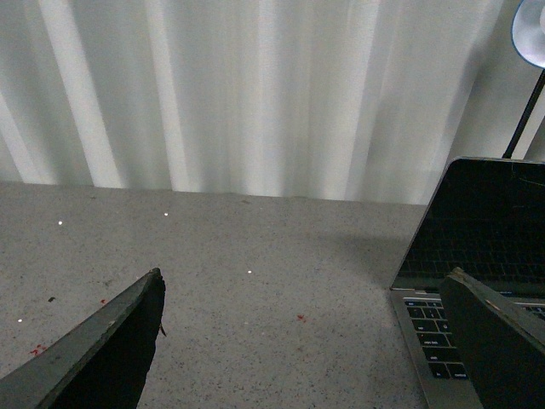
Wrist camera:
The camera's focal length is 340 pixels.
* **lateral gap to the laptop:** right: 189 millimeters
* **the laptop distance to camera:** 346 millimeters
